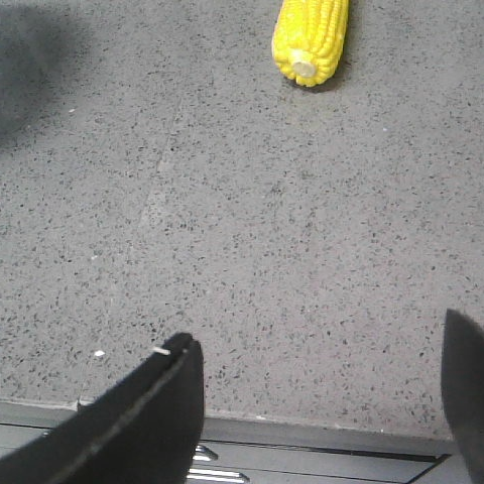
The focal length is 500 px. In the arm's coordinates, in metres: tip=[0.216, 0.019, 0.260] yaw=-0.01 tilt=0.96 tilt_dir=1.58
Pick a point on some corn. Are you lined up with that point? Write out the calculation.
Corn: at (309, 37)
Going straight down, the gripper lands at: (342, 474)
Error right in the image ≈ -0.010 m
Error up in the image ≈ 0.272 m
Image right, in the arm's axes = (cos(yaw), sin(yaw)) = (cos(-0.01), sin(-0.01)) = (1.000, -0.010)
Image up, in the arm's axes = (-sin(yaw), cos(yaw)) = (0.010, 1.000)
Move = error right · image right + error up · image up = -0.010 · (1.000, -0.010) + 0.272 · (0.010, 1.000) = (-0.007, 0.272) m
Goal = tip + move = (0.216, 0.019) + (-0.007, 0.272) = (0.209, 0.291) m
Length of the move = √((-0.007)² + 0.272²) = 0.272 m
Lined up (within 0.02 m)? 0.272 ≥ 0.02, so no
